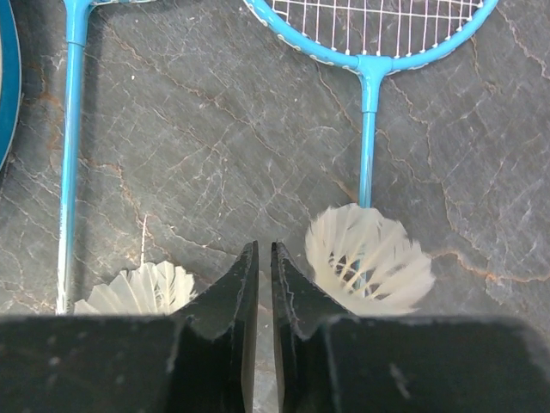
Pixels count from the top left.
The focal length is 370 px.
**Question:** For this image, determine the depth of the point at 516,166. Reply in plain English.
**Answer:** Looks like 0.254 m.

**Question:** I need to know if the point at 61,310 is closer than 0.46 m to the camera. Yes or no?
**Answer:** yes

**Question:** Please give distance of the point at 378,124 from the point at 61,310. Reply in plain English.
**Answer:** I get 0.214 m.

**Question:** Distance of the point at 378,124 from the lens? Reply in plain English.
**Answer:** The point at 378,124 sits about 0.231 m away.

**Question:** Distance of the point at 412,142 from the lens? Reply in plain English.
**Answer:** I'd say 0.237 m.

